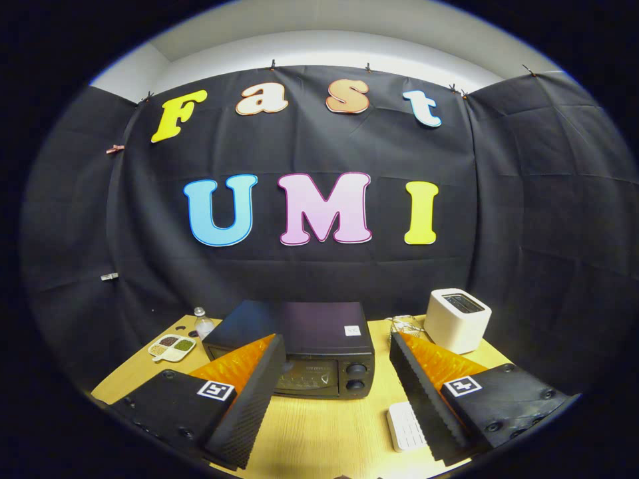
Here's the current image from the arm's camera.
Compute the depth of the spot at (417,402) in camera coordinates. Answer in a sentence.
That's 6.9 centimeters.
Is the gap between the camera and the spot at (188,333) smaller than 120 centimeters? (yes/no)
Yes.
How far apart are the spot at (319,129) and the spot at (335,363) in real space, point to point? Tell me briefly.
Best guess: 90.2 centimeters.
Would the spot at (335,363) be more than 20 centimeters from the camera in this shot? (yes/no)
Yes.
I need the actual distance from the spot at (283,152) to the spot at (417,402), not the on-screen one. Tell me briefly.
Best guess: 89.3 centimeters.
I want to know how far the spot at (283,152) is from the camera. Answer in a sentence.
It's about 79.3 centimeters away.
